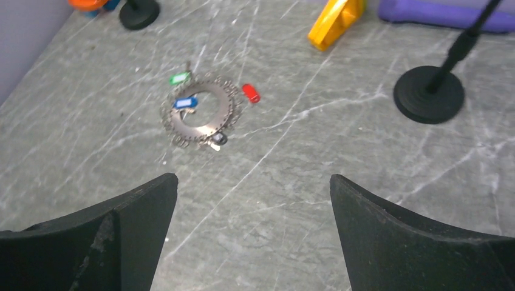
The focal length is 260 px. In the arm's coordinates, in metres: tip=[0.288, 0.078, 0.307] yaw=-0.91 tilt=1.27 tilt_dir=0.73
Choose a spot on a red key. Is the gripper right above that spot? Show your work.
Red key: at (252, 95)
Where the gripper would land: (296, 225)
Gap right in the image ~ -0.075 m
Gap up in the image ~ 0.249 m
Image right, in the arm's axes = (cos(yaw), sin(yaw)) = (cos(-0.91), sin(-0.91)) = (0.614, -0.790)
Image up, in the arm's axes = (-sin(yaw), cos(yaw)) = (0.790, 0.614)
Move = gap right * image right + gap up * image up = -0.075 * (0.614, -0.790) + 0.249 * (0.790, 0.614) = (0.151, 0.212) m
New position = tip + move = (0.288, 0.078) + (0.151, 0.212) = (0.439, 0.290) m
Distance to move = sqrt(0.151**2 + 0.212**2) = 0.260 m
Lined up (within 0.02 m)? 0.260 >= 0.02, so no
